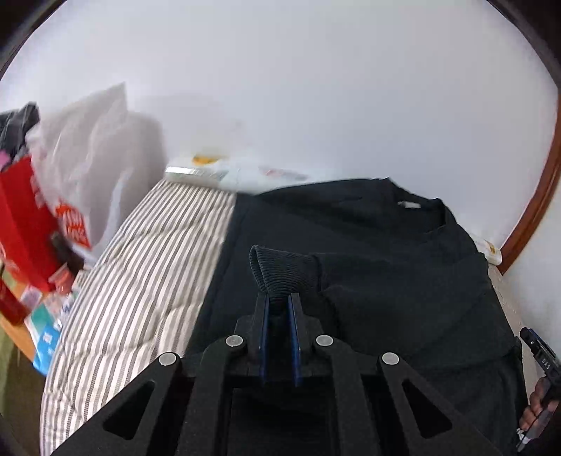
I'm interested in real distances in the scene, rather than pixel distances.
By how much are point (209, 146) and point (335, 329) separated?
29.6 centimetres

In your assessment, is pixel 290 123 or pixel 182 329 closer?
pixel 182 329

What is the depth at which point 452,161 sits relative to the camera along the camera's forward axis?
0.874ft

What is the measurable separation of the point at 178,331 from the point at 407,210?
35.8 cm

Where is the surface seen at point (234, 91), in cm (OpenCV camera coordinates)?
(-5.9, -20.6, 23.8)

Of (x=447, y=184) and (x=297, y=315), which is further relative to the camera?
(x=447, y=184)

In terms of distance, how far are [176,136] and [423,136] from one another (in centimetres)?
39.0

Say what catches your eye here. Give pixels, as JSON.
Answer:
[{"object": "white plastic bag", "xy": [88, 147]}, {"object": "red box", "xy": [21, 225]}]

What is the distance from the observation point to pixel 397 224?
0.965ft

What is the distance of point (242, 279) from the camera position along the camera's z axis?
0.177 meters

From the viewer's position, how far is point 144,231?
216mm

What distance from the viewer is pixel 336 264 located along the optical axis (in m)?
0.181

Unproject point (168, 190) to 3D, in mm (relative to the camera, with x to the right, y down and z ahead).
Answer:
(-158, -74, 279)

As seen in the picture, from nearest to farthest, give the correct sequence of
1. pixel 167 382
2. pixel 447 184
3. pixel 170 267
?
pixel 167 382 → pixel 170 267 → pixel 447 184

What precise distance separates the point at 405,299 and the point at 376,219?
0.139 m

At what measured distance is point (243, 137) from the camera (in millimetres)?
285

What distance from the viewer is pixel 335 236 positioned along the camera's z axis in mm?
256

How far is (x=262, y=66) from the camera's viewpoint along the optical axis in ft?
0.693
